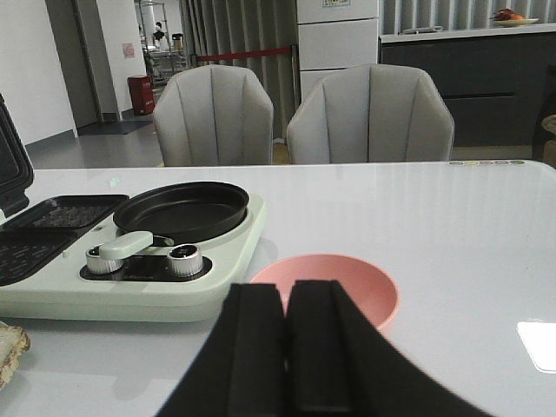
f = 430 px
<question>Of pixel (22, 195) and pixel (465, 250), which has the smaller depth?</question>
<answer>pixel (465, 250)</answer>
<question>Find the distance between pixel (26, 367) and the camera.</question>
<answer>15.4 inches</answer>
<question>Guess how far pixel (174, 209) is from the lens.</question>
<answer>22.7 inches</answer>
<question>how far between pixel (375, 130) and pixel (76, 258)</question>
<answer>41.3 inches</answer>
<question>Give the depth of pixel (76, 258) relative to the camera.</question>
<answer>18.1 inches</answer>
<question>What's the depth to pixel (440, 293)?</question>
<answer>17.8 inches</answer>
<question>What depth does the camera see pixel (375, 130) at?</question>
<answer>52.2 inches</answer>
